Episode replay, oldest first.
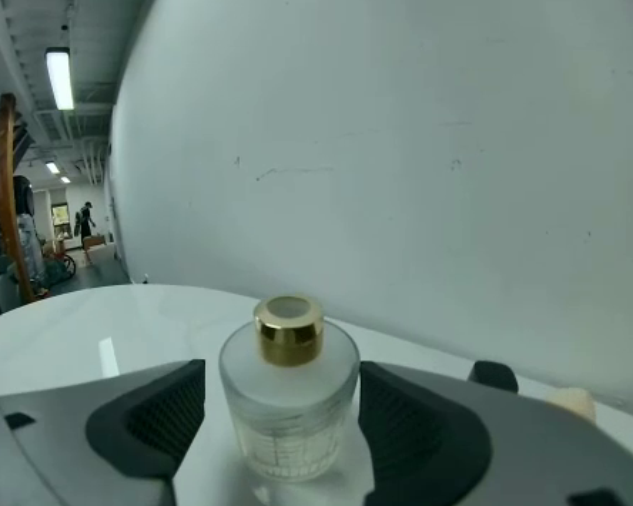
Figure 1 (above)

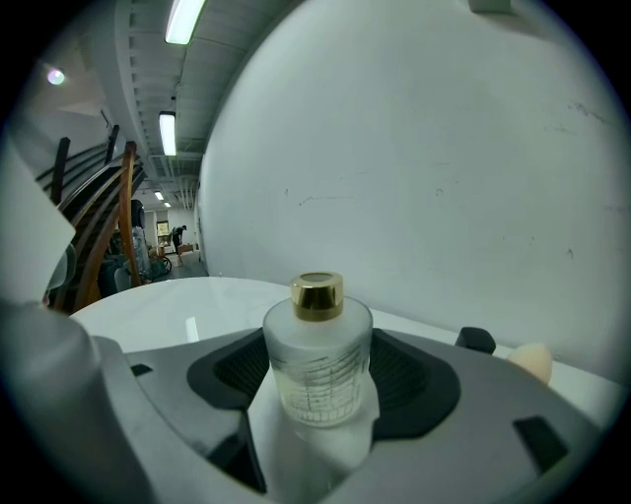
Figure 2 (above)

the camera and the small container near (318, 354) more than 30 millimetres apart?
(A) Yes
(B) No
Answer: A
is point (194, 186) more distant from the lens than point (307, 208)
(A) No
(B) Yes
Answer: B
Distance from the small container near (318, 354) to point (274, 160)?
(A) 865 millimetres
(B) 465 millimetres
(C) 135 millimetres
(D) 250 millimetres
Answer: B
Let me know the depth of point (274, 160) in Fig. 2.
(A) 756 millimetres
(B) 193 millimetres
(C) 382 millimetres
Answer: C
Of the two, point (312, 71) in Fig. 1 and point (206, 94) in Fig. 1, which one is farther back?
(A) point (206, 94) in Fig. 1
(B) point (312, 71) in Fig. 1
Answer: A
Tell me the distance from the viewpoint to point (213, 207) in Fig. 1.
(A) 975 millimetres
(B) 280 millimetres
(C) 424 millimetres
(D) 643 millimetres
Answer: C
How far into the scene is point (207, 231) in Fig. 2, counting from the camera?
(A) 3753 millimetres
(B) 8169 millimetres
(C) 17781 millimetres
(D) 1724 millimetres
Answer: D
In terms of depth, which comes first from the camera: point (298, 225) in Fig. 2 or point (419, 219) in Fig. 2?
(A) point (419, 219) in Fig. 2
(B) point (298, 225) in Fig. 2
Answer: A
